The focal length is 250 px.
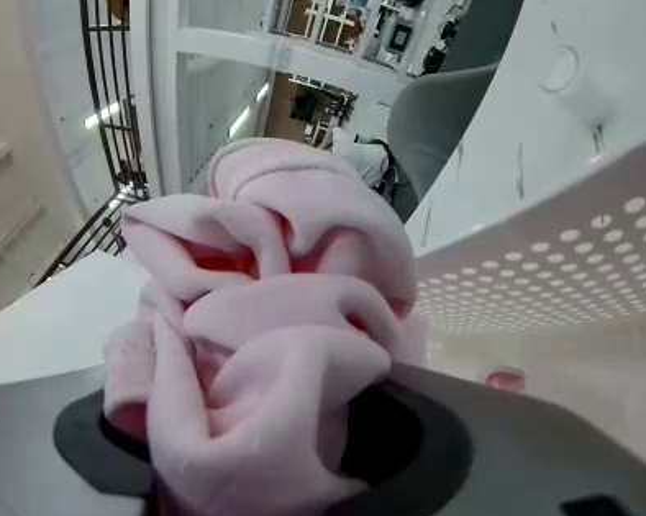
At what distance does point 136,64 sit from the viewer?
1515mm

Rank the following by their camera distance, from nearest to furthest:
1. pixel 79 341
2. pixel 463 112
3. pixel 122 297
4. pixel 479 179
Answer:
pixel 479 179, pixel 463 112, pixel 79 341, pixel 122 297

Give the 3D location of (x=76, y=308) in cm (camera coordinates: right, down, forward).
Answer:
(-120.9, 30.2, 85.6)

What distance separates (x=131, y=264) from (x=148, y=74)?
2011 millimetres

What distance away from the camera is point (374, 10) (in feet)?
4.842

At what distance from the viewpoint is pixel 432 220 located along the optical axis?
52.9 centimetres

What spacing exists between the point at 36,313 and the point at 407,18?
3383mm

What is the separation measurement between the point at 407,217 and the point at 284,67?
1632mm

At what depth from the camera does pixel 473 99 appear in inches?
22.86

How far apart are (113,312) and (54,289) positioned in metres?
0.421

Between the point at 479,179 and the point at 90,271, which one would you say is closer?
the point at 479,179

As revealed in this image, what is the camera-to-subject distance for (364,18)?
163.0 cm

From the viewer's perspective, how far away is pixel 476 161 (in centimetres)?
42.0

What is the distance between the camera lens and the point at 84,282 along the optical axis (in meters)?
0.962

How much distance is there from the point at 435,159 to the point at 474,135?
310 millimetres

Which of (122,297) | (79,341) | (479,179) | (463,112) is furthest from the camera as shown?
(122,297)

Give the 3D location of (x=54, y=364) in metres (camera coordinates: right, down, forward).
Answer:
(-1.114, 0.521, 0.649)

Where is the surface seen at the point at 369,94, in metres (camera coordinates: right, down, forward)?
(0.475, -1.423, 1.960)

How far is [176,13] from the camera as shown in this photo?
1277mm

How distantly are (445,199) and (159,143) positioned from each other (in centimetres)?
315.0

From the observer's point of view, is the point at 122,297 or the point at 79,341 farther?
the point at 122,297

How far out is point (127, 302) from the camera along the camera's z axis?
39.92 inches
